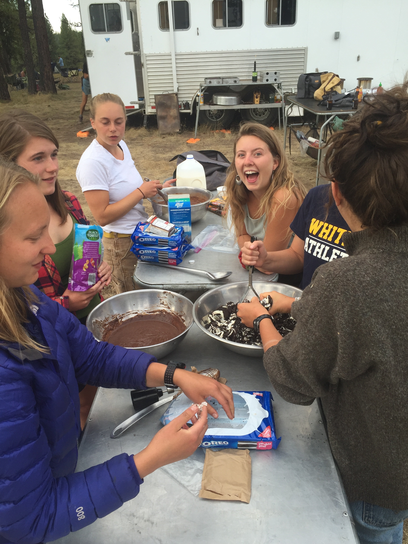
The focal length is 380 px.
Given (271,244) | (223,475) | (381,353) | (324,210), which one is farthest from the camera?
(271,244)

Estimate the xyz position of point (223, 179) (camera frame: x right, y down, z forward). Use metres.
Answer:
(0.20, -0.95, 3.91)

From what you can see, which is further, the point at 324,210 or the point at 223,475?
the point at 324,210

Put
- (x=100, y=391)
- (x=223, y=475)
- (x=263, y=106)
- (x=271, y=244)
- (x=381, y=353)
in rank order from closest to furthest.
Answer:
(x=381, y=353) < (x=223, y=475) < (x=100, y=391) < (x=271, y=244) < (x=263, y=106)

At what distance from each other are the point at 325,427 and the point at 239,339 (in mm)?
460

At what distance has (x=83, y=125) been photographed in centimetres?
1313

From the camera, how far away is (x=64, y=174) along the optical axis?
8.33 m

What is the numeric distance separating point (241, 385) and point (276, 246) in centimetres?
122

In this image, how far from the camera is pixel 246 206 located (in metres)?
2.71

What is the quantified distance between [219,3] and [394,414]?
34.8ft

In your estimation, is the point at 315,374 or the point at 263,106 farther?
the point at 263,106

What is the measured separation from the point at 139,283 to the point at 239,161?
102cm

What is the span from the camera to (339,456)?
1.17 metres

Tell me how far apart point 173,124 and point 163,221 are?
9.02 metres

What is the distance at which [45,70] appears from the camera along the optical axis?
735 inches

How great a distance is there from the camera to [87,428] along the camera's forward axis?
1356 millimetres

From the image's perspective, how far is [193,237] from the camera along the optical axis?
280cm

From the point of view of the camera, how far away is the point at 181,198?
2.58 metres

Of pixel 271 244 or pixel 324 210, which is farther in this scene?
pixel 271 244

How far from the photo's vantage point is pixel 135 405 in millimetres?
1400

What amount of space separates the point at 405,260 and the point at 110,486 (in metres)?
0.92

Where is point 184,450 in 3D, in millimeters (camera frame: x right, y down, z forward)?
(-54, 496, 1069)

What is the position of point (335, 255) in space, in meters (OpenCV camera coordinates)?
(0.65, -0.08, 1.89)
